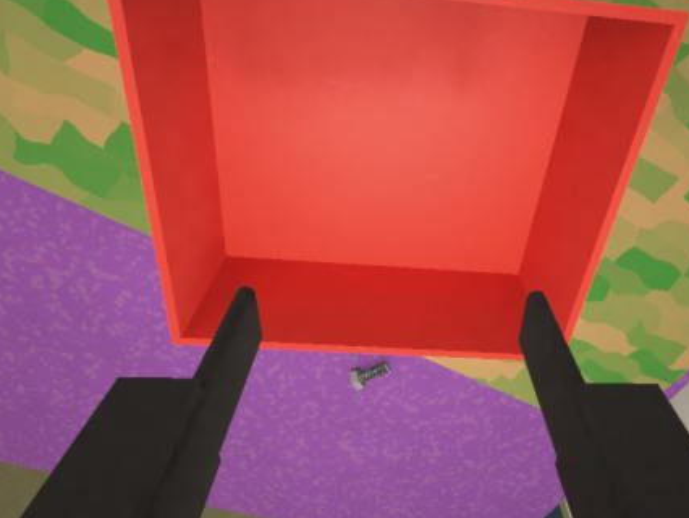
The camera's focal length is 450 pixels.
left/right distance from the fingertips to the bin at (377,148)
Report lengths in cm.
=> left by 1.1
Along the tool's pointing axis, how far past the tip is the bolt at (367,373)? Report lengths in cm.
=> 17.5
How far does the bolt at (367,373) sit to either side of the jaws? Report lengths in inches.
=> left by 0.9
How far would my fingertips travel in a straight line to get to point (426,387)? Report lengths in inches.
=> 12.0
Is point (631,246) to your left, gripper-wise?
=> No.
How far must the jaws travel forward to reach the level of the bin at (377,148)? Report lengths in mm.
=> 182
